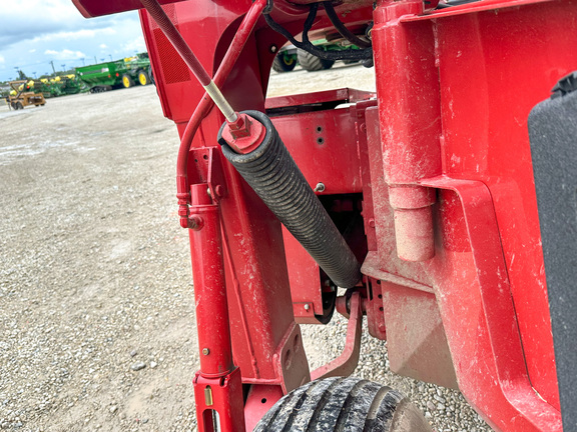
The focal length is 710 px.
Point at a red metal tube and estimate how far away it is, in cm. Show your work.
Location: (209, 285)
Edges: (201, 183), (217, 375)
Apparent span = sqrt((217 - 201)^2 + (375 - 183)^2) = 193 px
Physical span ≈ 44.0 cm
Distance from the camera = focal length * physical span / apparent span = 710 * 44.0 / 193 = 161.9 cm
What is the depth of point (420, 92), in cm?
133.6
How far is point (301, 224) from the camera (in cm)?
165.8
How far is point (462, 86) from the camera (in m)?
1.307
